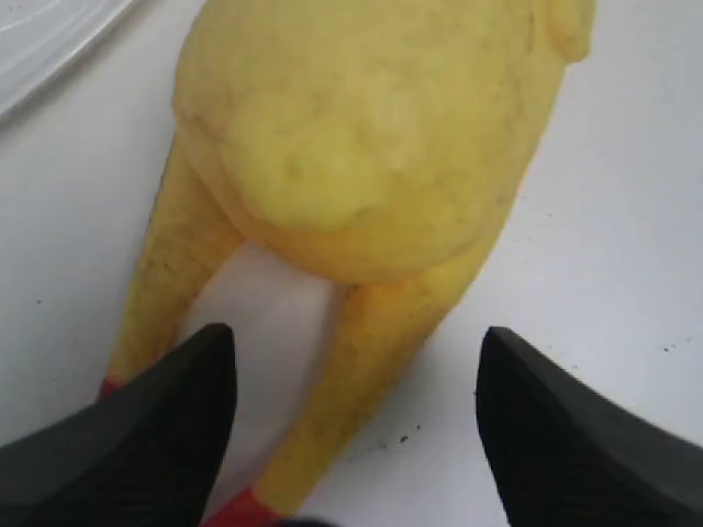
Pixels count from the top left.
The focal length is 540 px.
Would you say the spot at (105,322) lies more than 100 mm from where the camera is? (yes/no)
Yes
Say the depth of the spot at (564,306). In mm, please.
About 170 mm from the camera.
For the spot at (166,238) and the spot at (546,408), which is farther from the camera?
The spot at (166,238), I'd say.
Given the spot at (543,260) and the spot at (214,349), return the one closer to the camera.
The spot at (214,349).
